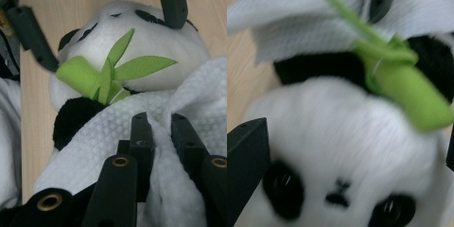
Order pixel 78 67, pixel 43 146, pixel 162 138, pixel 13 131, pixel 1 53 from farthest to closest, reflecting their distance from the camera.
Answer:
pixel 1 53 > pixel 13 131 > pixel 43 146 > pixel 78 67 > pixel 162 138

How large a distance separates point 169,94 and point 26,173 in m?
0.181

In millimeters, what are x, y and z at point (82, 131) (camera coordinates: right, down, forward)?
(-14, 8, 95)

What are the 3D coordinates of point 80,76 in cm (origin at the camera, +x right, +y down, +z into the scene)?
(-2.0, -2.3, 12.9)

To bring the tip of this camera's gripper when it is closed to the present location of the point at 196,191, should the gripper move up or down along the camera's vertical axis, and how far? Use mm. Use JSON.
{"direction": "down", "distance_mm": 19}

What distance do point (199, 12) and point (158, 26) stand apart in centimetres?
16.1

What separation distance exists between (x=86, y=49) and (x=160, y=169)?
97mm

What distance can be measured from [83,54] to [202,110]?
0.272 ft

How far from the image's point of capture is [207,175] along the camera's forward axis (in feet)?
0.201

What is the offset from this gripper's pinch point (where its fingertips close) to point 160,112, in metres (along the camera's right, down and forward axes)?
(0.004, -0.007, 0.001)

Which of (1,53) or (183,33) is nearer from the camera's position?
(183,33)

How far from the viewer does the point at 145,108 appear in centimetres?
10.9

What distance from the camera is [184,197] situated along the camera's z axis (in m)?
0.062

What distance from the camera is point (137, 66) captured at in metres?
0.131

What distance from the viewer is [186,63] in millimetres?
132

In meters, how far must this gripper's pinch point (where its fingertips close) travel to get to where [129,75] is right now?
0.038

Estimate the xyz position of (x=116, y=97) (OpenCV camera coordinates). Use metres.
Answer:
(0.002, -0.010, 0.119)

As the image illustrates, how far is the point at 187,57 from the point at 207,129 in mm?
56

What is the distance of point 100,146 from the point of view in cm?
9.3

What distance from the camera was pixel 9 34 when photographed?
118.7 cm

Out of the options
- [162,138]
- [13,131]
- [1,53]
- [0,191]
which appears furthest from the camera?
[1,53]

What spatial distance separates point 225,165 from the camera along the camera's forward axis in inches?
2.50

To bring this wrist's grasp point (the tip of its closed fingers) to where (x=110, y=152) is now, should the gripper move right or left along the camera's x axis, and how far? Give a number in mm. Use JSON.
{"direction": "left", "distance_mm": 23}

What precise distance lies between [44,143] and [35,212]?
0.190 meters

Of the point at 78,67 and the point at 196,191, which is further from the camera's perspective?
the point at 78,67

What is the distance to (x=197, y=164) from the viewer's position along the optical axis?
0.236ft

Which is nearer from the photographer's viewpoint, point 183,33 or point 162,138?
point 162,138
